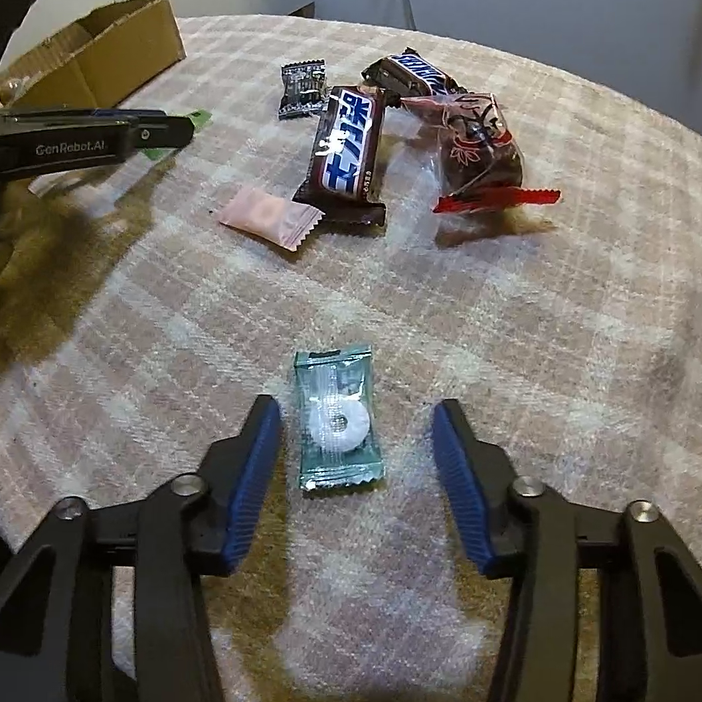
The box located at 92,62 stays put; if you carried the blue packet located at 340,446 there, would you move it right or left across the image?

Left.

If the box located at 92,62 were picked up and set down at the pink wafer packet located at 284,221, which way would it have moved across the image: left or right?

Right.

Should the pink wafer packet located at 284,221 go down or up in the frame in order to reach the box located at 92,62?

Up.

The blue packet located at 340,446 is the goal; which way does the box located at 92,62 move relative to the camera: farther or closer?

Closer.

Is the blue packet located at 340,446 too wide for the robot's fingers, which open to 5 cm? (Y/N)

N.

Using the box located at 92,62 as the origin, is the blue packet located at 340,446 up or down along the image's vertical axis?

Down.

